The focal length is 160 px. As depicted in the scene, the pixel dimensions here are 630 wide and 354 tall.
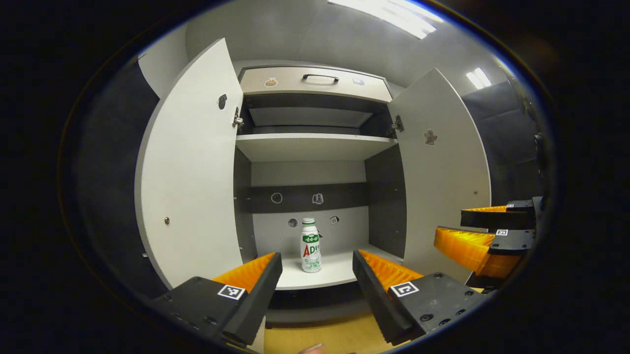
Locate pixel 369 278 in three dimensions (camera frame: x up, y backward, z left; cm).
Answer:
(-8.4, -9.0, -4.2)

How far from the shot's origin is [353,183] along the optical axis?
65.7 cm

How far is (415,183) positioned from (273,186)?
0.49 meters

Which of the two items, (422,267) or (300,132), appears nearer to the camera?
(422,267)

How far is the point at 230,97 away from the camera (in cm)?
28.7

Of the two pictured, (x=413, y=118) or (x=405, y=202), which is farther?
(x=405, y=202)

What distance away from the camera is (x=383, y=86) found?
1.471ft

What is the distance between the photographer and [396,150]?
0.45 m

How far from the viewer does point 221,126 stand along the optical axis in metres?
0.27

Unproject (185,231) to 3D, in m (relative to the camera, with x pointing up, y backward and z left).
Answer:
(-0.077, -0.146, 0.168)

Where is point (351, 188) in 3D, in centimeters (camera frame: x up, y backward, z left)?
(-4.0, -65.3, -16.2)

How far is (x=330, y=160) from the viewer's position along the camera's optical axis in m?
0.64

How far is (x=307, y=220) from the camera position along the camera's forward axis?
0.44 meters

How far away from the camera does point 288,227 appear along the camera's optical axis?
0.60m

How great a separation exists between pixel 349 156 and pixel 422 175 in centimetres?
31.9

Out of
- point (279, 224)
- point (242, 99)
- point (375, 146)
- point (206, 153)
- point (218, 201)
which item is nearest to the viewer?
point (206, 153)

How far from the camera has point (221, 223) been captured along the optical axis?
0.875 ft

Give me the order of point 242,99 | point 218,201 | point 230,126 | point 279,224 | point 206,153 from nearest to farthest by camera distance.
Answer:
point 206,153 → point 218,201 → point 230,126 → point 242,99 → point 279,224

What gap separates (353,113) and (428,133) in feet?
1.11

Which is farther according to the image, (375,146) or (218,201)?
(375,146)

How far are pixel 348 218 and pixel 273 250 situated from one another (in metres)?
0.35

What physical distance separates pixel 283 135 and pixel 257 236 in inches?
17.88

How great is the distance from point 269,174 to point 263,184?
0.05 meters
